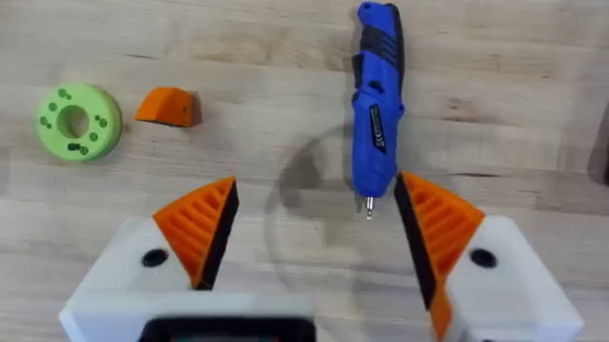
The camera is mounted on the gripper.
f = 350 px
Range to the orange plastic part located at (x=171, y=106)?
approximately 351 mm
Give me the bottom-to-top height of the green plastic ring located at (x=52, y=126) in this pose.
approximately 21 mm
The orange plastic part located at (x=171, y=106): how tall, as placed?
approximately 87 mm
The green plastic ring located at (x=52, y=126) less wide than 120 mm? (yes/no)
yes
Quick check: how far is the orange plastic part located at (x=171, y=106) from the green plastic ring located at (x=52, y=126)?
approximately 158 mm
